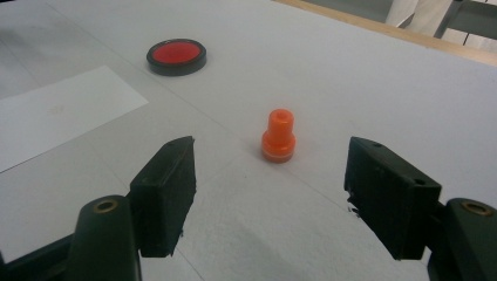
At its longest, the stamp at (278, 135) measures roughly 4 centimeters.
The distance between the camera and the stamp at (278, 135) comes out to 19 centimeters.
